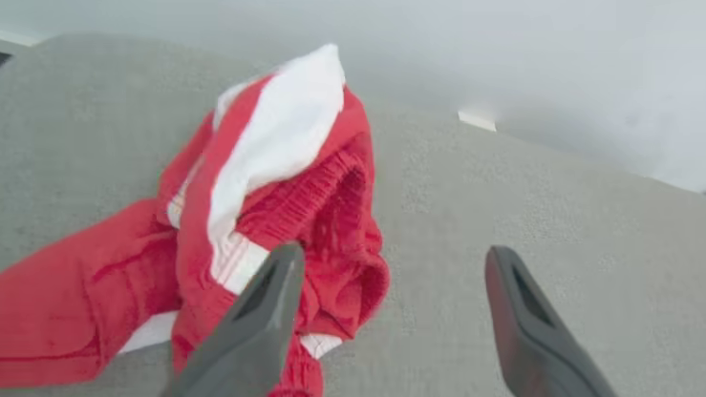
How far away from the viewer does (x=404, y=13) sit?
0.548 m

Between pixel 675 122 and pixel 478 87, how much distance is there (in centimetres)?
33.7

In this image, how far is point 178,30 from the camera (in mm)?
576

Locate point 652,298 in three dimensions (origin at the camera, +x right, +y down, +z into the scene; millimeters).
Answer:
(256, 85, 369)

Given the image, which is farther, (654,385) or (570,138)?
(570,138)

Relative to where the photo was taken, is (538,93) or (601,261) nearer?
(601,261)

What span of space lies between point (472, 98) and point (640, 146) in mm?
330

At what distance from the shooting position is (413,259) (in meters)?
0.297

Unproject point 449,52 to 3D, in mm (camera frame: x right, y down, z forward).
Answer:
(122, -186, 595)

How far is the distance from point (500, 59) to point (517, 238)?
1.126 feet

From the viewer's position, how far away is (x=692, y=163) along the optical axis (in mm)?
785

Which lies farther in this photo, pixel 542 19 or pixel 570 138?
pixel 570 138

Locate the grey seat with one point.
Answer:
[631,259]

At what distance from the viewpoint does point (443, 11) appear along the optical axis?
0.544m

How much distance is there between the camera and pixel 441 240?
31.4 cm

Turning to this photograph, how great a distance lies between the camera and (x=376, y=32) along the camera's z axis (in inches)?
22.57

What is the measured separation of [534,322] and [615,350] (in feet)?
1.016

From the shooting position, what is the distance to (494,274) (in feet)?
0.308
